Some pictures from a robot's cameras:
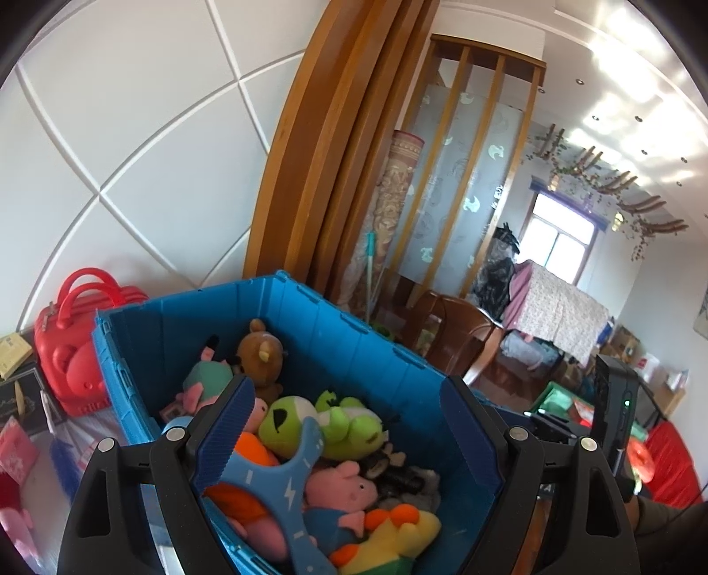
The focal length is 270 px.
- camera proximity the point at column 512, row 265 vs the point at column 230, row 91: the point at column 230, row 91
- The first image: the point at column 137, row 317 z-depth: 34.4 centimeters
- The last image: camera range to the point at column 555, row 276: 284.2 centimeters
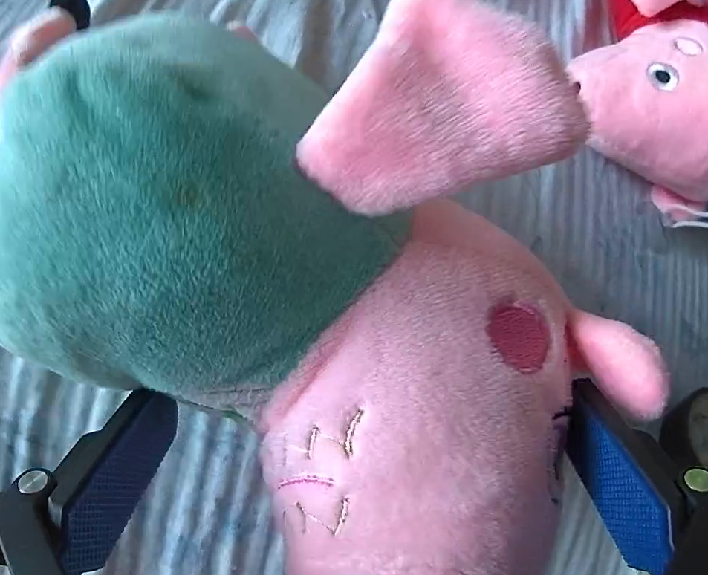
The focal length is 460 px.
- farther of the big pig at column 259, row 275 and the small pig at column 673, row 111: the small pig
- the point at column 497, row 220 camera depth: 17.6 centimeters
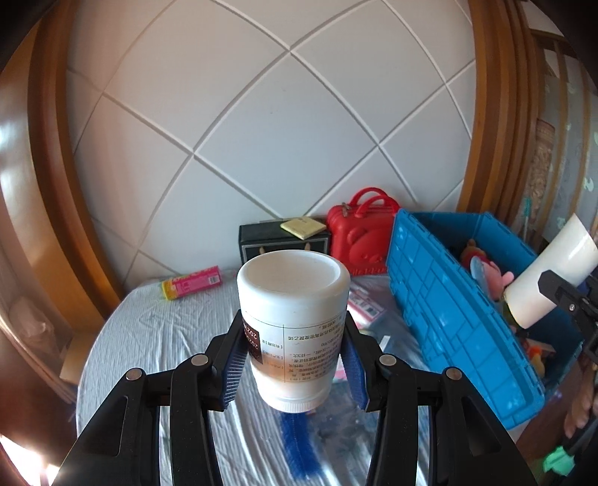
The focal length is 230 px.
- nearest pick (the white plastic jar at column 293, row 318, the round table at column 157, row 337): the white plastic jar
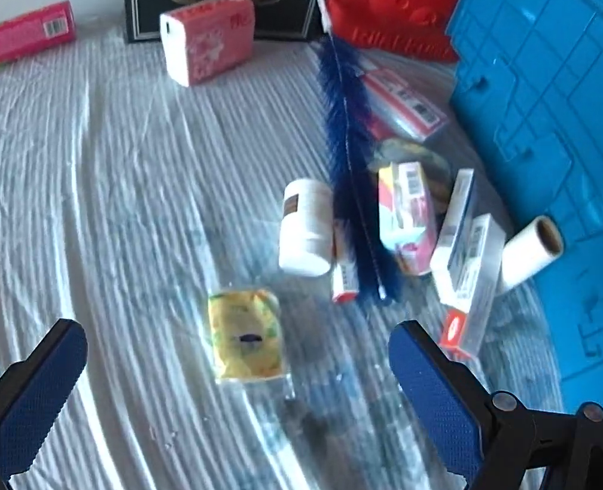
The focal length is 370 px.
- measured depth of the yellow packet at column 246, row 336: 27.3 centimeters
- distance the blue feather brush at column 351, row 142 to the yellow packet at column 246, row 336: 22.0 centimeters
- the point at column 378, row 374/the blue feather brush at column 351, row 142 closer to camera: the point at column 378, row 374
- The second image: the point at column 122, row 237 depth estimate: 6.9 centimeters
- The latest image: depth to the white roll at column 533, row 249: 30.6 centimeters
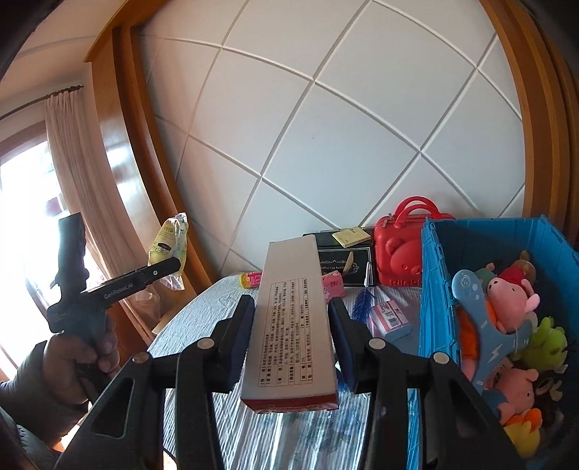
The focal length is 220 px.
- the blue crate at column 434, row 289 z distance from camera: 30.3 centimeters
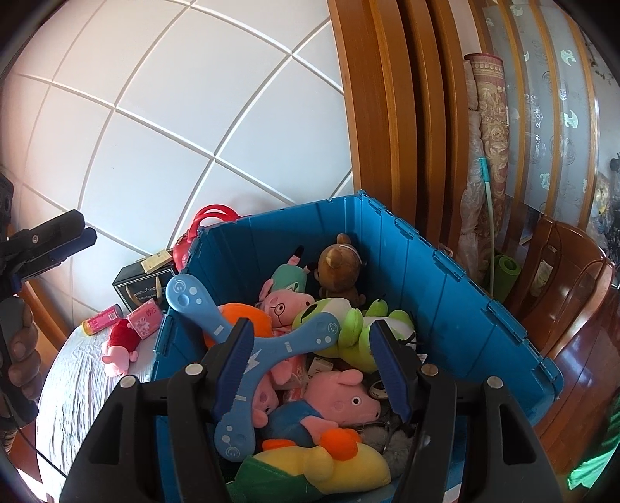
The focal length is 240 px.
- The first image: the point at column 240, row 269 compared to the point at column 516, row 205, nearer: the point at column 240, row 269
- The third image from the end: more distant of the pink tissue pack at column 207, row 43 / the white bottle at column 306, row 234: the pink tissue pack
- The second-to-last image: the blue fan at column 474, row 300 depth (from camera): 23.5 centimeters
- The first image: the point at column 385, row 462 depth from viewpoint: 39.0 centimeters
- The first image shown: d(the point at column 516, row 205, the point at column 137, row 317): 446.2 centimeters
